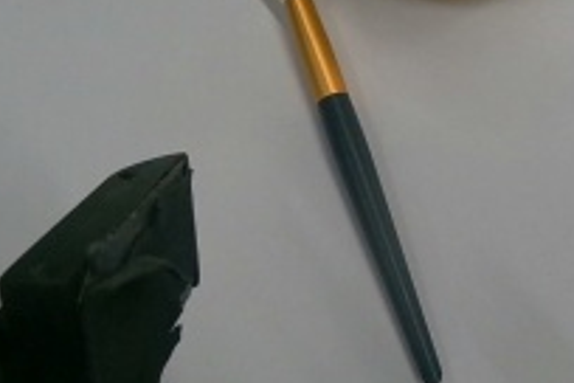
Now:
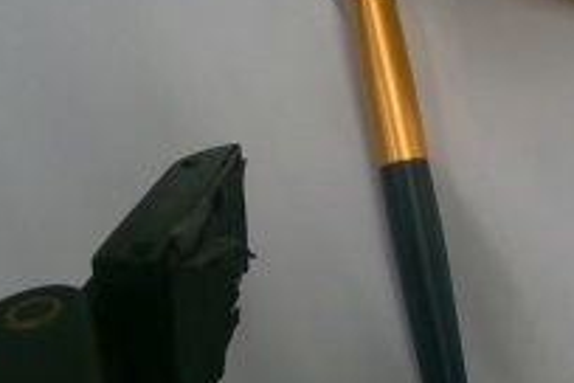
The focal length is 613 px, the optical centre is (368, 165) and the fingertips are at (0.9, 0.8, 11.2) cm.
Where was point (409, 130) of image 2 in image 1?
[334, 78]
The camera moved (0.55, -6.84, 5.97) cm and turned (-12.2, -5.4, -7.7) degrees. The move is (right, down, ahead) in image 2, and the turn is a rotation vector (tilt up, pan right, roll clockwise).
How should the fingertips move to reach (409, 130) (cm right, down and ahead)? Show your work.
In image 1: (334, 78)
Lens distortion: small
Without the rotation = (334, 78) rotated by (12.2, 5.4, 7.7) degrees = (413, -61)
Disparity in y = -61 - 130 = -191 px
Pixels from centre = -61 - 165 = -226 px
Depth = (focal length * move down - pixels from centre * move ahead) / disparity = (613 * (-6.84) - (-226) * 5.97) / (-191) = (-4192.92 - (-1349.22)) / (-191) = -2843.7 / (-191) = 14.9 cm
Right of the camera = (x - centre x) * depth / focal length = (409 - 368) * 14.9 / 613 = 1.0 cm
Down from the camera = (y - centre y) * depth / focal length = (130 - 165) * 14.9 / 613 = -0.9 cm
Offset = (right, down, depth) - fingertips = (1.0, -0.9, 14.9) - (0.9, 0.8, 11.2) = (0.1, -1.7, 3.7) cm
Between the fingers? no
